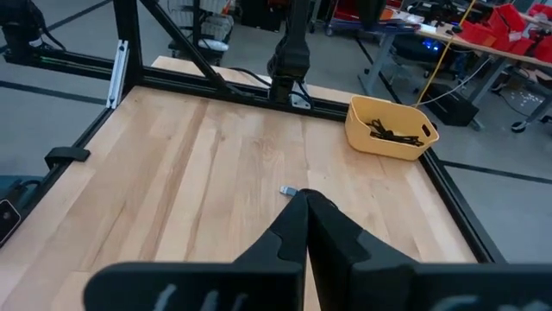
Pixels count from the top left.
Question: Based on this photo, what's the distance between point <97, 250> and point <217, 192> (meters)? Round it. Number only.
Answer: 0.19

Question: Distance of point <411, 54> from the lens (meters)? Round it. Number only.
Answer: 2.96

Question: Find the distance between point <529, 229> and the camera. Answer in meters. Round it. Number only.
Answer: 1.83

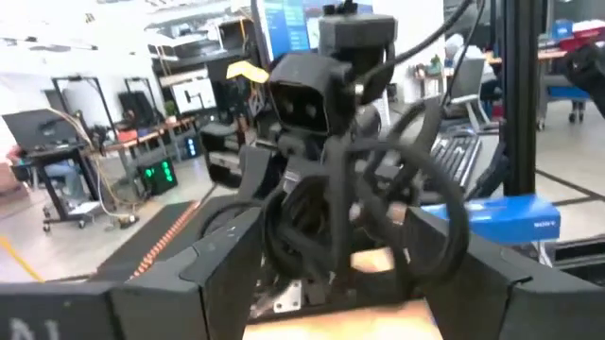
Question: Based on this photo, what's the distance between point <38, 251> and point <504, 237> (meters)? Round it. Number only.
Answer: 4.27

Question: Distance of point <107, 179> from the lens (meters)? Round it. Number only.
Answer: 4.13

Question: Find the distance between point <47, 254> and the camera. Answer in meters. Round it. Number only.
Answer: 3.14

